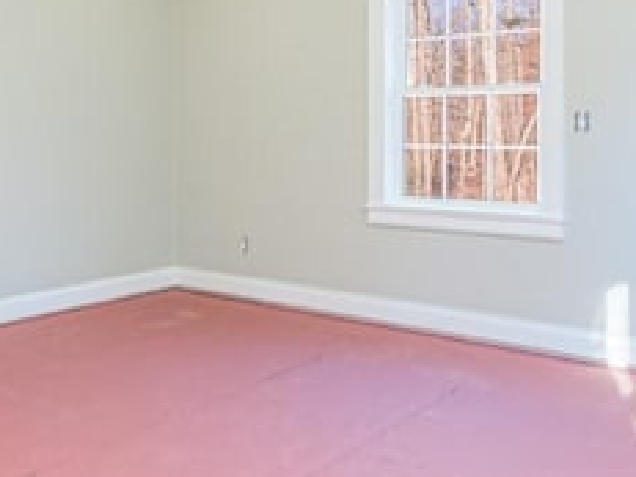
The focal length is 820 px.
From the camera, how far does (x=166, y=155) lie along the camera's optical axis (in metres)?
6.10

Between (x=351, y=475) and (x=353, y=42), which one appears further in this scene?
(x=353, y=42)

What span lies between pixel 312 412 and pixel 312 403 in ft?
0.36

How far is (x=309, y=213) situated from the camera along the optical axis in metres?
5.65

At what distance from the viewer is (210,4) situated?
5874 mm

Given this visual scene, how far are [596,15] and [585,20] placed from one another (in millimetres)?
59

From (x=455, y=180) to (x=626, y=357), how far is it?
1318 mm

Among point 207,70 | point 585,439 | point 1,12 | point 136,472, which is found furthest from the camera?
point 207,70

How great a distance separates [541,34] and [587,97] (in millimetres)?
441

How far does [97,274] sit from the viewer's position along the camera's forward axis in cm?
561

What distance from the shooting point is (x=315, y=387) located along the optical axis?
4.05 meters

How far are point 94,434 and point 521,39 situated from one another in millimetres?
3240

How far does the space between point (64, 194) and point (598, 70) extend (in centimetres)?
329

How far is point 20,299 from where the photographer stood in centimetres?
503

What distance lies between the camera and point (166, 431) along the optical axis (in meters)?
3.36

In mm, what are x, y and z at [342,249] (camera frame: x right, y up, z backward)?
(126, -50, -5533)

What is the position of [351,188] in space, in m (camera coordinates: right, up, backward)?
(0.18, 0.34, -5.45)

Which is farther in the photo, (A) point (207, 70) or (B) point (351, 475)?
(A) point (207, 70)

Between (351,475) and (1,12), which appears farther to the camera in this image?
(1,12)

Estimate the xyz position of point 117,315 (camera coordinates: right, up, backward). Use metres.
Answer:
(-1.33, -0.50, -5.30)

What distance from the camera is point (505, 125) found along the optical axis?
502cm

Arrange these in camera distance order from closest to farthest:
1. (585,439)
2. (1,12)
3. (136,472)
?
(136,472) < (585,439) < (1,12)

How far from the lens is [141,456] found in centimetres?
310
